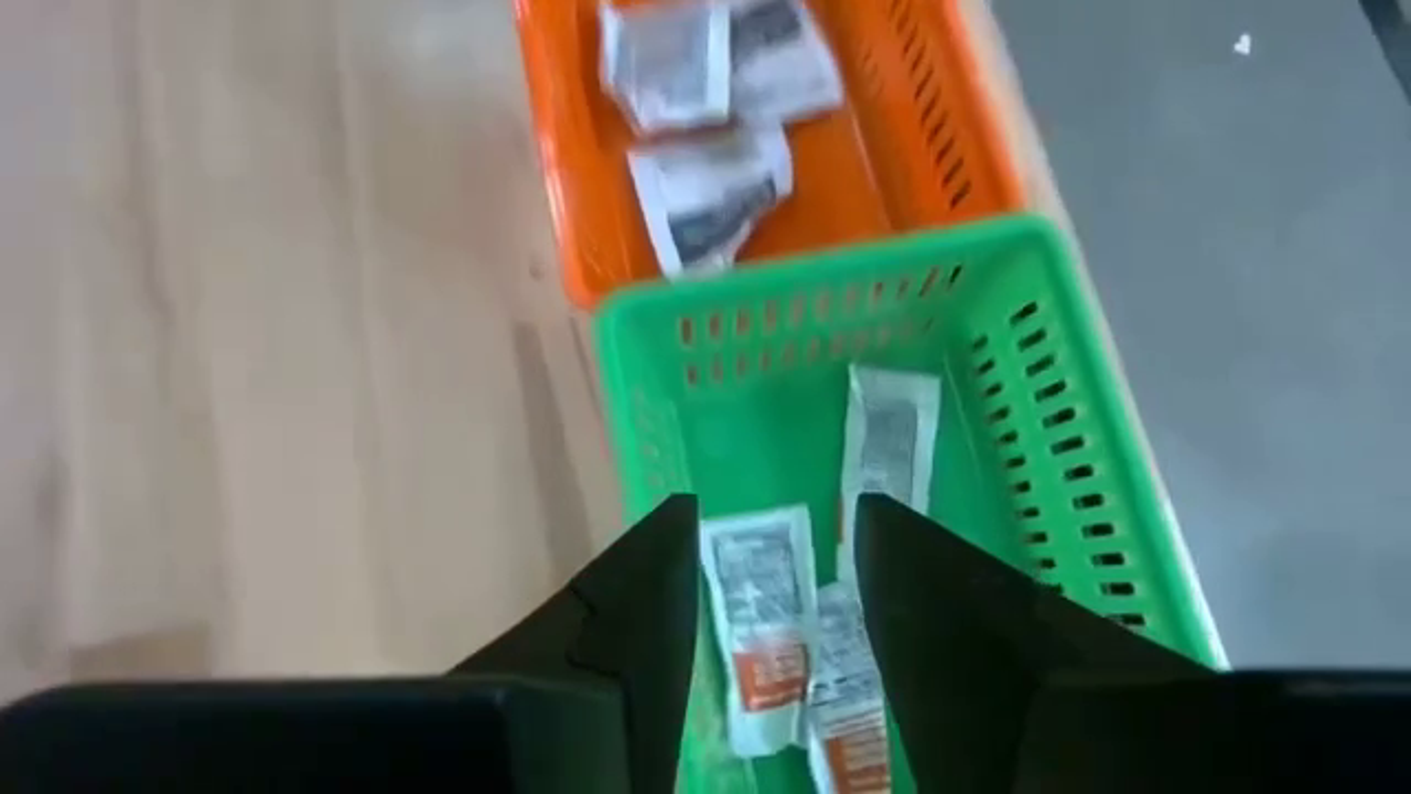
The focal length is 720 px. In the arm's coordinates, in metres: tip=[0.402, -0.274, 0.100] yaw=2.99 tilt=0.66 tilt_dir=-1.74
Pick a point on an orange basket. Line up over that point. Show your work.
Orange basket: pixel (927, 133)
Going straight down, the gripper lands at: (751, 564)
Offset right in the image ≈ 0.049 m
Offset up in the image ≈ 0.118 m
Image right, in the arm's axes = (cos(yaw), sin(yaw)) = (cos(2.99), sin(2.99)) = (-0.989, 0.151)
Image up, in the arm's axes = (-sin(yaw), cos(yaw)) = (-0.151, -0.989)
Move = offset right × image right + offset up × image up = 0.049 × (-0.989, 0.151) + 0.118 × (-0.151, -0.989) = (-0.066, -0.109) m
New position = tip + move = (0.402, -0.274) + (-0.066, -0.109) = (0.336, -0.383) m
Distance to move = √((-0.066)² + (-0.109)²) = 0.127 m
Lined up before the move (within 0.02 m)? 0.127 ≥ 0.02, so no
